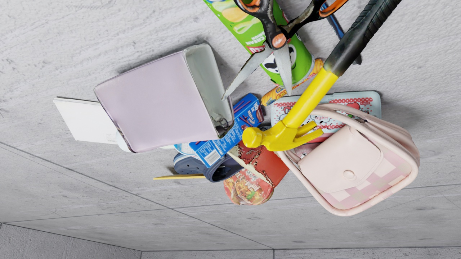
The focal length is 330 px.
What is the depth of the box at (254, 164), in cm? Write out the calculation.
Endpoints: (236, 145), (284, 176)
Real span ≈ 12.2 cm
Span in the image = √((284 − 236)² + (176 − 145)²) = 57 px
Depth = focal length × real span ÷ span in the image = 330 × 12.2 ÷ 57 = 70.6 cm
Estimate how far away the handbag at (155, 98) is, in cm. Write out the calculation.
Endpoints: (114, 126), (223, 84)
Real span ≈ 19.4 cm
Span in the image = √((223 − 114)² + (126 − 84)²) = 117 px
Depth = focal length × real span ÷ span in the image = 330 × 19.4 ÷ 117 = 54.7 cm
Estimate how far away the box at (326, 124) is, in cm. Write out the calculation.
Endpoints: (271, 122), (381, 113)
Real span ≈ 21.6 cm
Span in the image = √((381 − 271)² + (122 − 113)²) = 110 px
Depth = focal length × real span ÷ span in the image = 330 × 21.6 ÷ 110 = 64.8 cm
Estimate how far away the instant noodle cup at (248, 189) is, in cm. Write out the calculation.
Endpoints: (224, 187), (274, 187)
Real span ≈ 14.2 cm
Span in the image = 274 − 224 = 50 px
Depth = focal length × real span ÷ span in the image = 330 × 14.2 ÷ 50 = 93.7 cm
